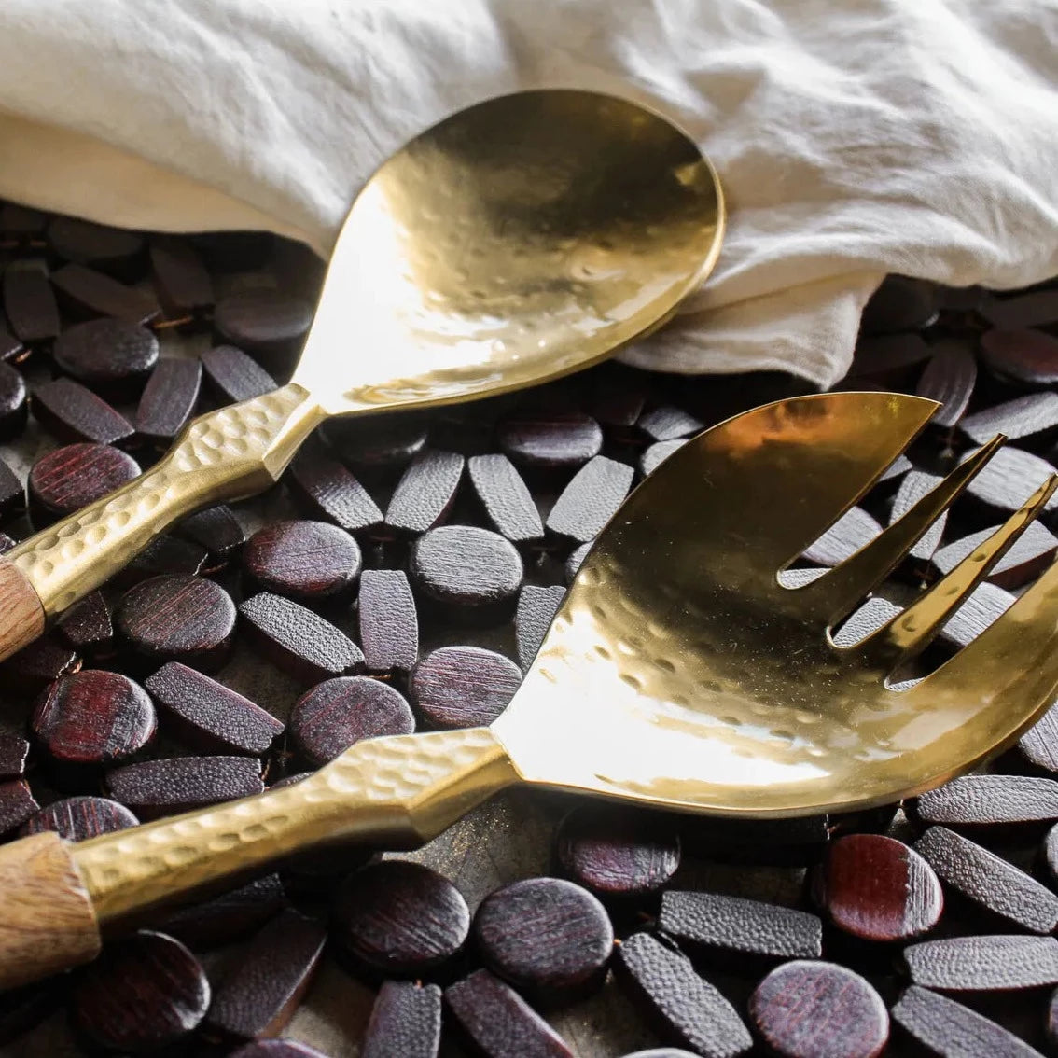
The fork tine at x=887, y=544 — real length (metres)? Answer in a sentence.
Measured along its longest side, the fork tine at x=887, y=544 is about 0.04 metres.

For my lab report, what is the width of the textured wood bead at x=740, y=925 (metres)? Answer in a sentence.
The span of the textured wood bead at x=740, y=925 from edge to edge is 0.01 metres.

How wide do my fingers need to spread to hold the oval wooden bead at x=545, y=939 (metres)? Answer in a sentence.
The width of the oval wooden bead at x=545, y=939 is 0.02 metres.

